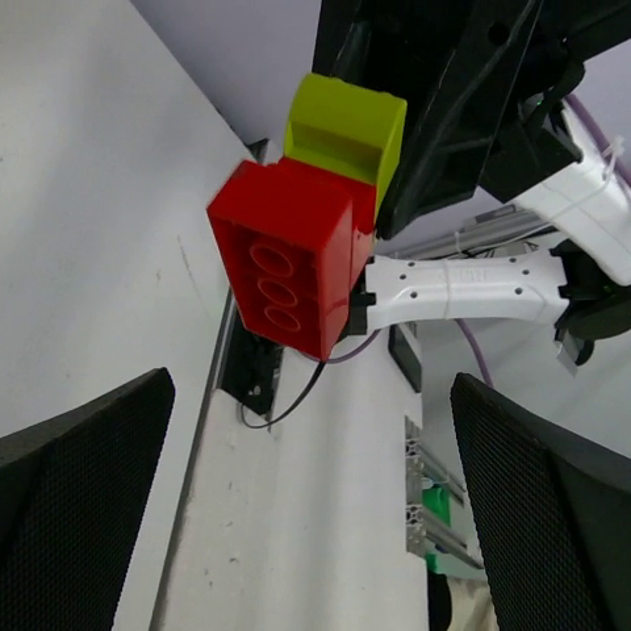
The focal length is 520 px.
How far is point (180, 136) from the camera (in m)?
0.566
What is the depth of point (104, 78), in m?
0.482
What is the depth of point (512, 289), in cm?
49.3
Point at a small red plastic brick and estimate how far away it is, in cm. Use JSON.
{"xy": [280, 217], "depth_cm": 11.7}
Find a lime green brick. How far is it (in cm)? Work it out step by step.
Pixel: (345, 128)
Edge pixels: (329, 170), (364, 88)
Span in pixels = sqrt((364 - 329)**2 + (170 - 88)**2) = 89 px
Actual span ~ 2.4 cm
Distance from the camera = focal length * actual span / span in pixels = 520 * 2.4 / 89 = 14.0 cm
